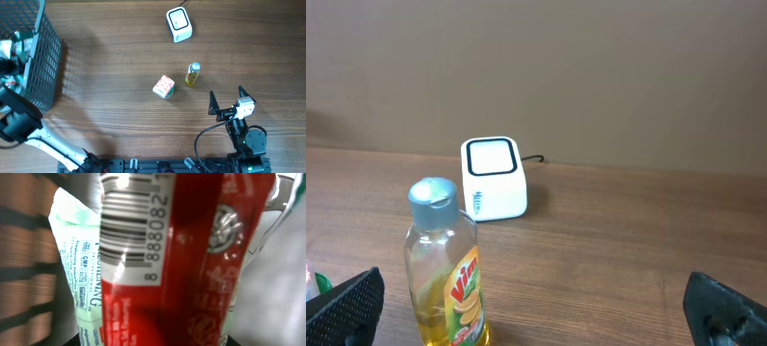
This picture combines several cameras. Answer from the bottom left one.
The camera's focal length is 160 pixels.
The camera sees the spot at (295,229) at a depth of 13.3cm.
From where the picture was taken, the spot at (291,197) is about 12.8cm away.
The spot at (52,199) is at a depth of 12.1cm.
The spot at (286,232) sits 13.4cm from the camera.
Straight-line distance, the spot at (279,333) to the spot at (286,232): 9.2cm.
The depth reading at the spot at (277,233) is 13.5cm.
